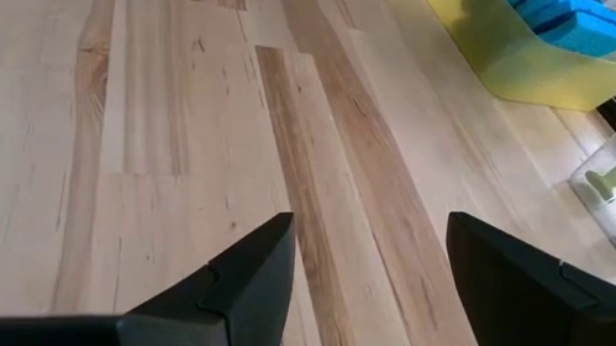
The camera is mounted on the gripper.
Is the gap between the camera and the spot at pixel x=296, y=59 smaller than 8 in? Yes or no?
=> no
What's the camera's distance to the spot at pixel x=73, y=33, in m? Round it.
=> 0.23 m
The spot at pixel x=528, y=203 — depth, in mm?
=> 286 mm
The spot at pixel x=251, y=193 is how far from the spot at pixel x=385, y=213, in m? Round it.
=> 0.08 m
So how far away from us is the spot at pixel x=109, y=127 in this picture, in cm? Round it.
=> 20 cm
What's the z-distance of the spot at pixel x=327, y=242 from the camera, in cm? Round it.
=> 21 cm
